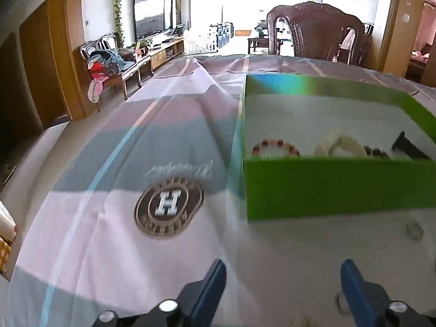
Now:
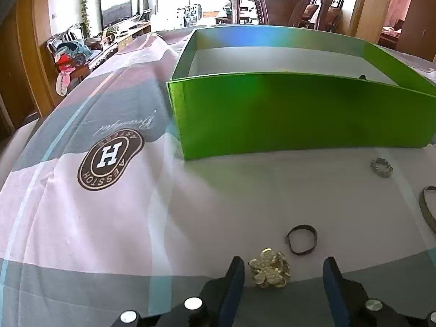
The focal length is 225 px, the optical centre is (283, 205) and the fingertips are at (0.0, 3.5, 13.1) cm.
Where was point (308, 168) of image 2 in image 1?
[354, 234]
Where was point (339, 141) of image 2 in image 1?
[381, 207]
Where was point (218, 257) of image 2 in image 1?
[280, 316]
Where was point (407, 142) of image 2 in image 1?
out of view
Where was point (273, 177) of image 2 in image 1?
[325, 242]
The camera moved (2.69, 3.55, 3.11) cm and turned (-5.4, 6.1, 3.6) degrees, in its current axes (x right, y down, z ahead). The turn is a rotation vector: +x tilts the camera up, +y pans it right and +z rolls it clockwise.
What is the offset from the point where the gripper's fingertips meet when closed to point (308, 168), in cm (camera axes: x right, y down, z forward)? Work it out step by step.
Match in image 1: (354, 234)
Lens distortion: small
With the camera's turn undone = (354, 234) rotated by (5.4, -6.1, -3.6) degrees = (329, 209)
Parallax in y = 209 - 168 = 41 px
Pixels from centre = 209 - 205 = 4 px
Depth = (focal length * move down - pixels from centre * move ahead) / parallax = (225 * 3.55 - 4 * 3.11) / 41 = (798.75 - 12.44) / 41 = 786.31 / 41 = 19.2 cm
Right of the camera = (x - centre x) * depth / focal length = (308 - 283) * 19.2 / 225 = 2.1 cm
Down from the camera = (y - centre y) * depth / focal length = (168 - 205) * 19.2 / 225 = -3.2 cm
From the fingertips = (right, down, depth) - fingertips = (2.1, -3.2, 19.2) - (0.0, 3.5, 13.1) = (2.1, -6.7, 6.1) cm
Between the fingers? no
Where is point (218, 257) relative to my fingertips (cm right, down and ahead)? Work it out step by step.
Match in image 1: (280, 316)
Lens distortion: too large to triangulate
Depth by eye ~ 13.1 cm
Right of the camera ~ -4.0 cm
Down from the camera ~ 3.2 cm
From the fingertips = (right, down, depth) - fingertips = (-4.0, 3.2, 13.1) - (0.0, 3.5, 13.1) = (-4.0, -0.3, 0.0) cm
Between the fingers? maybe
